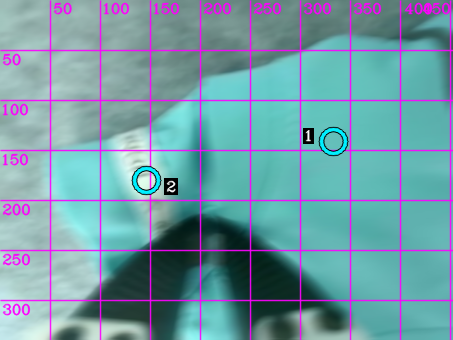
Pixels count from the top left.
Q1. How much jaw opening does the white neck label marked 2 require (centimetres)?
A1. 1.1 centimeters

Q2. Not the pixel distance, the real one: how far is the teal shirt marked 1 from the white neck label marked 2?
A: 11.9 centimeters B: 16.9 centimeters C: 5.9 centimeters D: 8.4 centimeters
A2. C

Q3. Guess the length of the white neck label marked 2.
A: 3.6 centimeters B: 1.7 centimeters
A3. A

